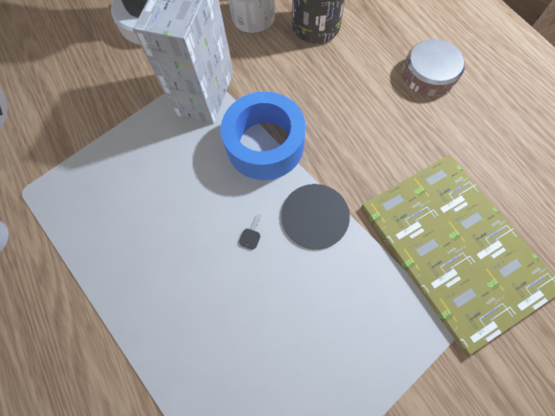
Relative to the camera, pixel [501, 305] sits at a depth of 428mm.
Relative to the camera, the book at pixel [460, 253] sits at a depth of 451mm.
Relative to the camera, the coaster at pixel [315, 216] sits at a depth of 481mm.
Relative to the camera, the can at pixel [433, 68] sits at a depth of 524mm.
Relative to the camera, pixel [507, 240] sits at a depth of 455mm.
